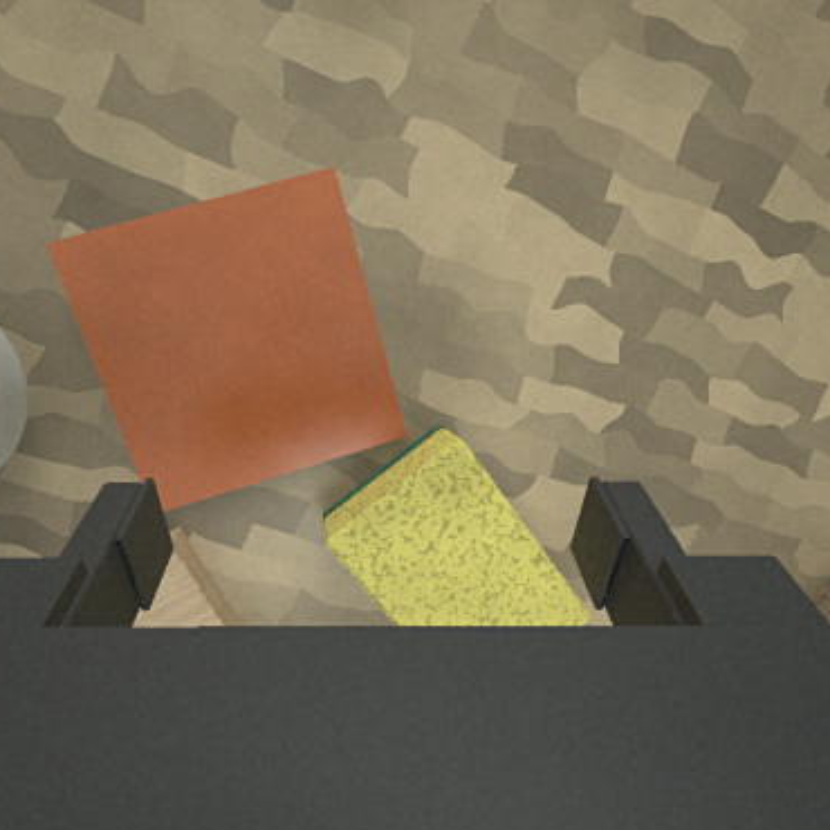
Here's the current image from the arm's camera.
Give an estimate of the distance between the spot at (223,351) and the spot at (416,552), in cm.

Around 10.0 centimetres

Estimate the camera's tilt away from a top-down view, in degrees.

Around 16°

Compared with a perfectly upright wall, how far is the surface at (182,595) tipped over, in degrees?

Around 90°

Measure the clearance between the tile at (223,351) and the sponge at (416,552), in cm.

Around 0.4 centimetres

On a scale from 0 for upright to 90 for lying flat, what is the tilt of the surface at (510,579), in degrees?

Around 90°

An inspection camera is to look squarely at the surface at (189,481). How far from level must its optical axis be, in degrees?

Around 90°

